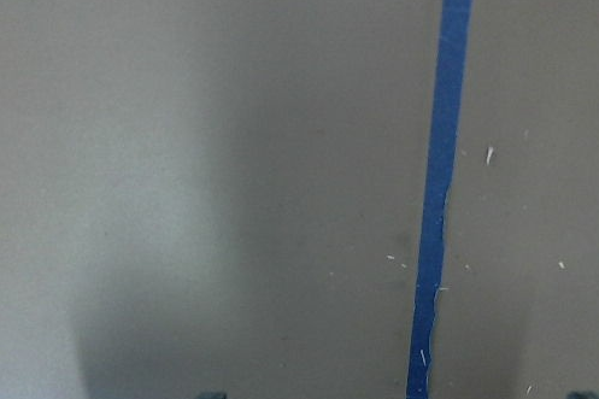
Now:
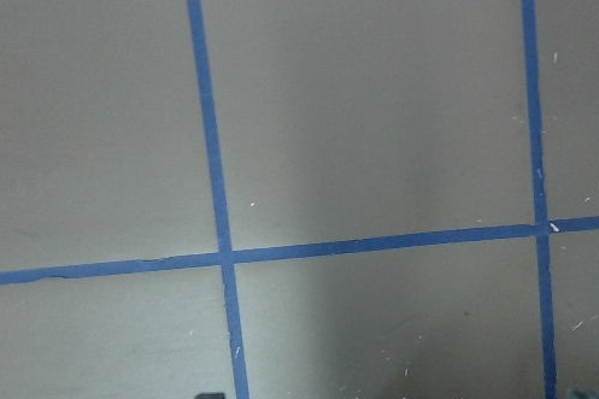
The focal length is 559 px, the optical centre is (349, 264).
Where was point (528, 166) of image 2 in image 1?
[404, 341]
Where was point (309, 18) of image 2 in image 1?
out of view
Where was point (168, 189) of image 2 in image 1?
out of view
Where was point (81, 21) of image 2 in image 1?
out of view
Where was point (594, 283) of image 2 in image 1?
out of view
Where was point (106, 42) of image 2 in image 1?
out of view
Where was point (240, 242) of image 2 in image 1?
out of view
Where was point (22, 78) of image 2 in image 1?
out of view
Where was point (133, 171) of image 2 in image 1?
out of view
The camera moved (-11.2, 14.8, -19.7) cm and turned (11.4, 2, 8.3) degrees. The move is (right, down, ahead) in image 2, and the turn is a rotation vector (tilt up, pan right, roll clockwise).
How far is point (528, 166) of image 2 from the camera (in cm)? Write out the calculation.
Match in image 1: (404, 341)
Lens distortion: small
Corrected for the turn = (404, 341) rotated by (-11.4, -2, -8.3) degrees = (406, 450)
Disparity in y = 450 - 166 = 284 px
Pixels from centre = 450 - 264 = 186 px
Depth = (focal length × move down - pixels from centre × move ahead) / disparity = (559 × 14.8 - 186 × (-19.7)) / 284 = (8273.2 - (-3664.2)) / 284 = 11937.4 / 284 = 42.0 cm
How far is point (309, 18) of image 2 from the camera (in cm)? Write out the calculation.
Match in image 1: out of view, so can't triangulate
Depth ≈ 41.1 cm
